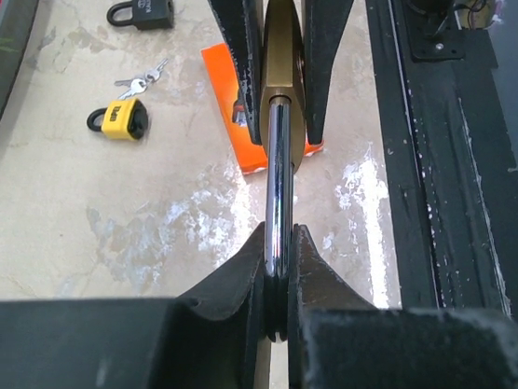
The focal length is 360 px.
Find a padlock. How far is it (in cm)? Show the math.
Position in the image: (152, 8)
Edge pixels: (108, 12), (173, 7)
Span in pixels = sqrt((173 - 108)**2 + (12 - 7)**2) = 65 px
Physical span ~ 9.1 cm
Depth = focal length * physical span / span in pixels = 360 * 9.1 / 65 = 50.4 cm
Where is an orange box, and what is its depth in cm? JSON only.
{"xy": [252, 158], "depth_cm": 40.0}
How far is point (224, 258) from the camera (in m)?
0.381
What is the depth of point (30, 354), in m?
0.031
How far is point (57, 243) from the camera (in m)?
0.384
